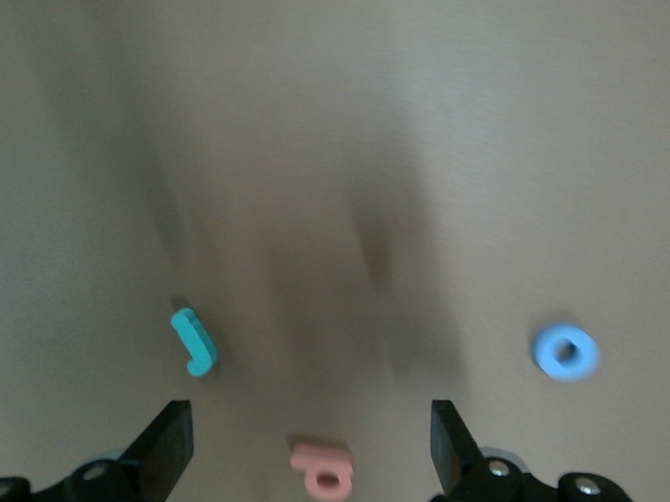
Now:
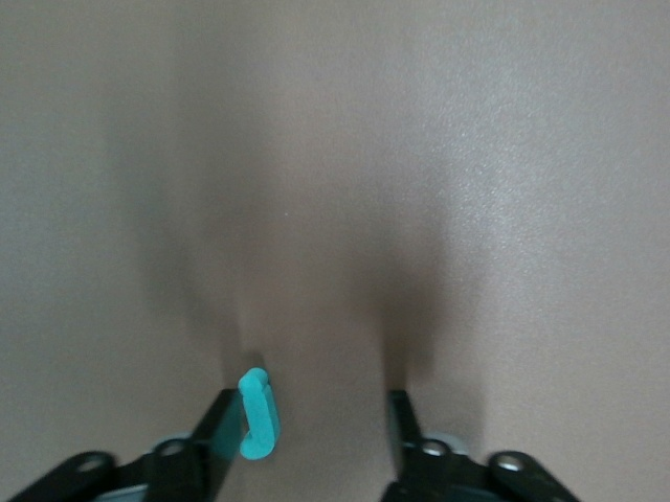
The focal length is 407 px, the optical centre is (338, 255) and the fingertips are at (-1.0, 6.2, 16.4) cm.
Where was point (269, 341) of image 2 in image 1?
[189, 284]
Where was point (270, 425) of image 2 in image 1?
[205, 348]
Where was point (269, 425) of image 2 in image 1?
[204, 348]
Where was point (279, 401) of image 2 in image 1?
[209, 328]
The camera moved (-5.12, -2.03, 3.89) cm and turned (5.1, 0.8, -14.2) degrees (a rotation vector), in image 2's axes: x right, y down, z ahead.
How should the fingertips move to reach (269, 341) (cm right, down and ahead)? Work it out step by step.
Match in image 1: (189, 284)
Lens distortion: small
Corrected for the turn = (189, 284) rotated by (-5.1, -0.8, 14.2) degrees = (175, 282)
Parallax in x = 175 - 269 = -94 px
Pixels from centre = 175 - 338 = -163 px
Depth = (focal length × move right - pixels from centre × move ahead) / parallax = (407 × (-5.12) - (-163) × 3.89) / (-94) = (-2083.84 - (-634.07)) / (-94) = -1449.77 / (-94) = 15.4 cm
Right of the camera = (x - centre x) × depth / focal length = (269 - 338) × 15.4 / 407 = -2.6 cm
Down from the camera = (y - centre y) × depth / focal length = (341 - 255) × 15.4 / 407 = 3.3 cm
Offset = (right, down, depth) - fingertips = (-2.6, 3.3, 15.4) - (-1.0, 6.2, 16.4) = (-1.6, -2.9, -1.0) cm
Between the fingers? no
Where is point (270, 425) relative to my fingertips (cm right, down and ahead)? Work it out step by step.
Match in image 1: (205, 348)
Lens distortion: small
Corrected for the turn = (205, 348) rotated by (-5.1, -0.8, 14.2) degrees = (172, 350)
Parallax in x = 172 - 270 = -98 px
Pixels from centre = 172 - 338 = -166 px
Depth = (focal length × move right - pixels from centre × move ahead) / parallax = (407 × (-5.12) - (-166) × 3.89) / (-98) = (-2083.84 - (-645.74)) / (-98) = -1438.1 / (-98) = 14.7 cm
Right of the camera = (x - centre x) × depth / focal length = (270 - 338) × 14.7 / 407 = -2.5 cm
Down from the camera = (y - centre y) × depth / focal length = (425 - 255) × 14.7 / 407 = 6.1 cm
Offset = (right, down, depth) - fingertips = (-2.5, 6.1, 14.7) - (-1.0, 6.2, 16.4) = (-1.5, -0.1, -1.7) cm
Between the fingers? yes
